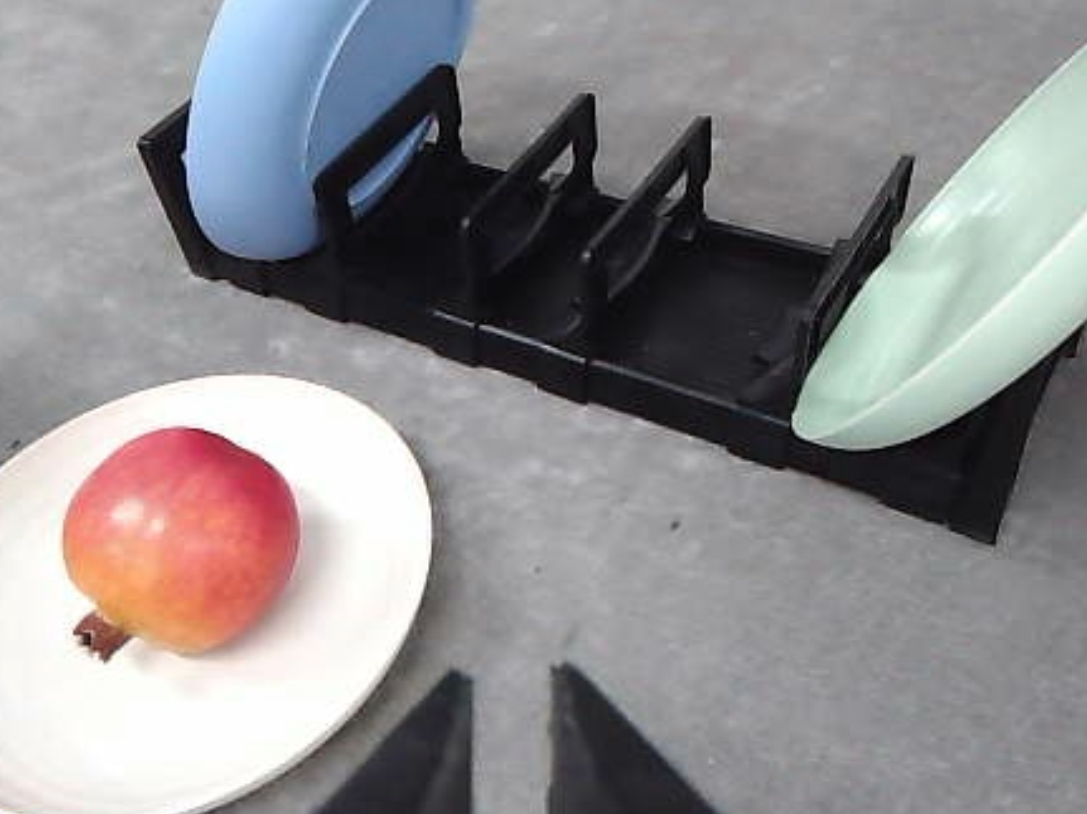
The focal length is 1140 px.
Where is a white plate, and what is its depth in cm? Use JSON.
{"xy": [324, 452], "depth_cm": 47.2}
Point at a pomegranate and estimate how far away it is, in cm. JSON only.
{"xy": [182, 543], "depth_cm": 37.6}
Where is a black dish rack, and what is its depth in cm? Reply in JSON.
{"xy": [535, 288], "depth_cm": 52.4}
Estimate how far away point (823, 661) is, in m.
0.39
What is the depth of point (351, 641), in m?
0.41
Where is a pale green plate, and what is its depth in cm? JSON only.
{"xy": [1040, 212], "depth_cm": 43.0}
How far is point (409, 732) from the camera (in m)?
0.11
